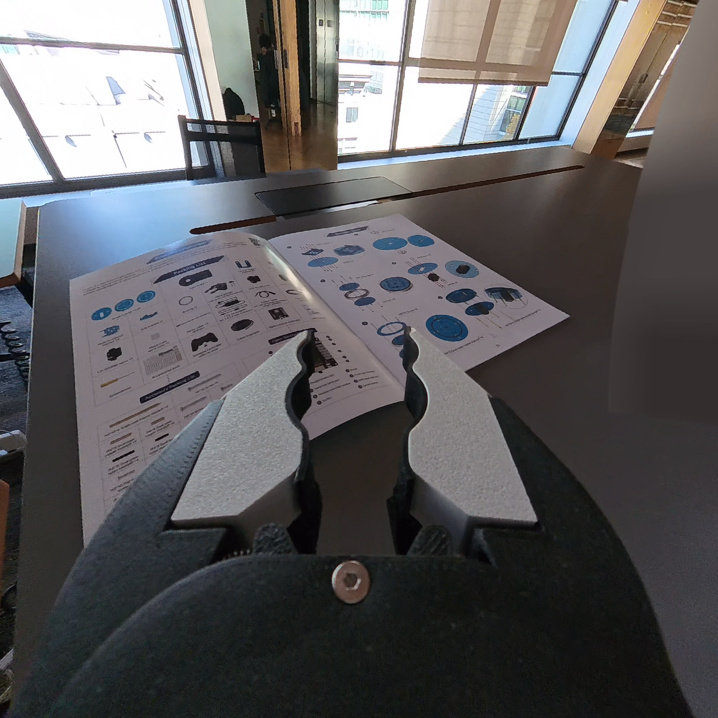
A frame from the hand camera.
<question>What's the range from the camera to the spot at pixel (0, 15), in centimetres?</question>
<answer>That's 197.3 centimetres.</answer>
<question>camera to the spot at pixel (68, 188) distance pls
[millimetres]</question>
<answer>About 2566 millimetres.</answer>
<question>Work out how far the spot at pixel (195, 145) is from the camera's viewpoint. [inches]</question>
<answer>Roughly 83.9 inches from the viewpoint.</answer>
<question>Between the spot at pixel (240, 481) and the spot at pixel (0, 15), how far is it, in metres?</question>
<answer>Around 3.596 metres, point to point.</answer>
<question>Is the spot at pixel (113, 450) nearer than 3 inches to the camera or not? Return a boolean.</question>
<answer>False</answer>
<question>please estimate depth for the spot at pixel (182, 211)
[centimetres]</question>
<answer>That's 44.1 centimetres.</answer>
